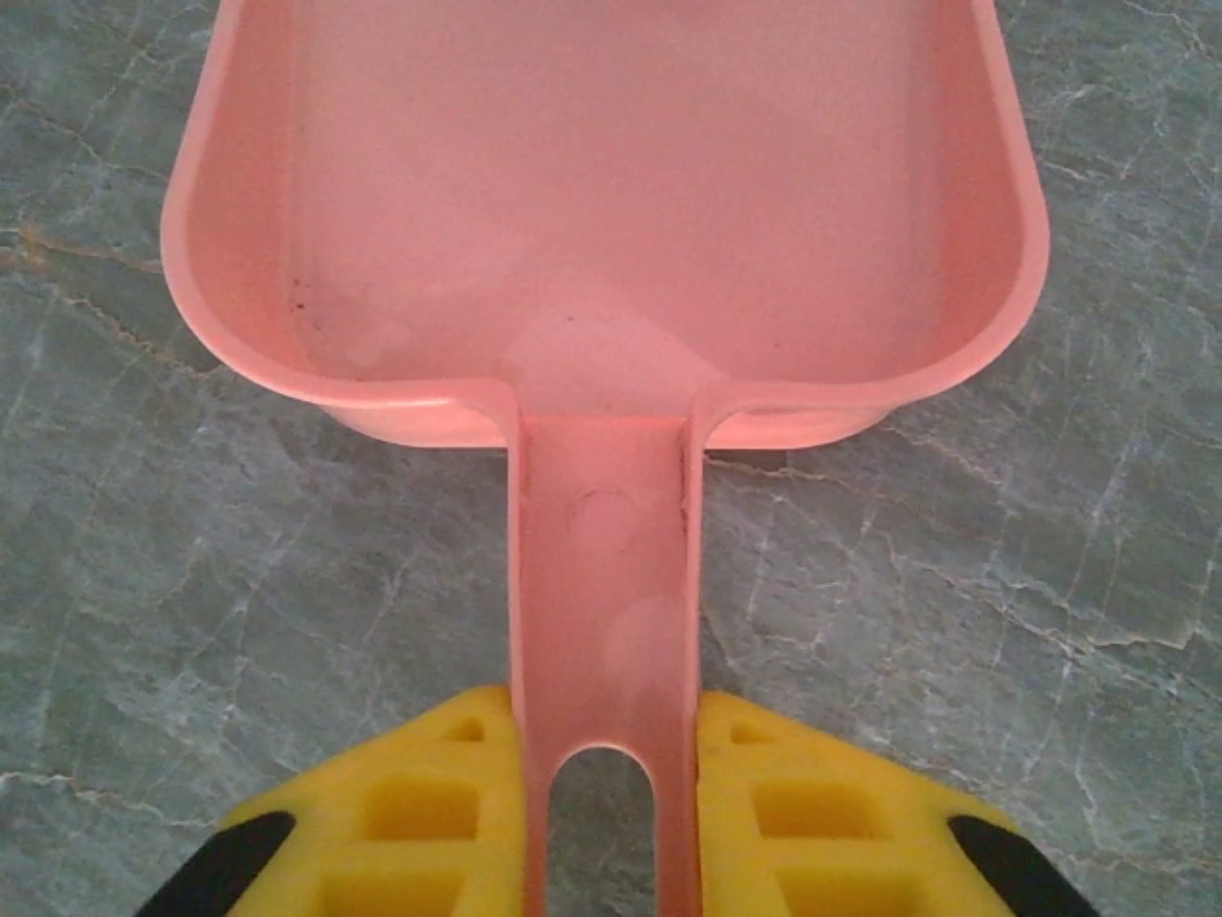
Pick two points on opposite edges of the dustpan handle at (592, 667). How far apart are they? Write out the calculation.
Physical size ≈ 2.2 cm
Opposite edges: (510, 667), (697, 667)
Apparent size = 697 - 510 = 187 px
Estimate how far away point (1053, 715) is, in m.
0.128
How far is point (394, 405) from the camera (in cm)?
10.1
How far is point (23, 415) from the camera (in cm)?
13.8
